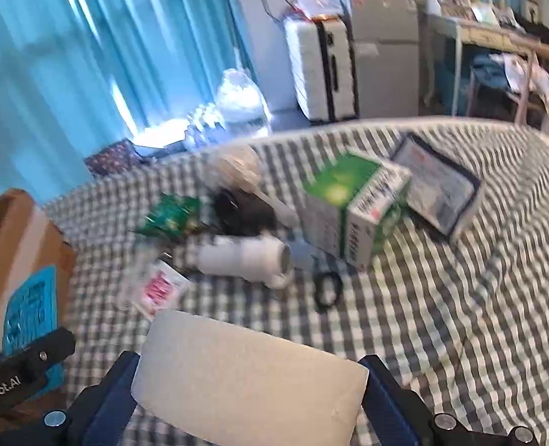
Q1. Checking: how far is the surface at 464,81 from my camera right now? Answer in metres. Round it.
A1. 1.44 m

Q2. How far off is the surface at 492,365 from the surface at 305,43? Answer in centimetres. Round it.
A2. 156 cm

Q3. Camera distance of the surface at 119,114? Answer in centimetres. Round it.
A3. 183 cm

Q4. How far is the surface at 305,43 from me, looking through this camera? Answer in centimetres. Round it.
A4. 138 cm

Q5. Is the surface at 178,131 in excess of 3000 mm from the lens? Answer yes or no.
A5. No

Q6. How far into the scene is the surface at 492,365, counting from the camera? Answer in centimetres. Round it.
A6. 22 cm

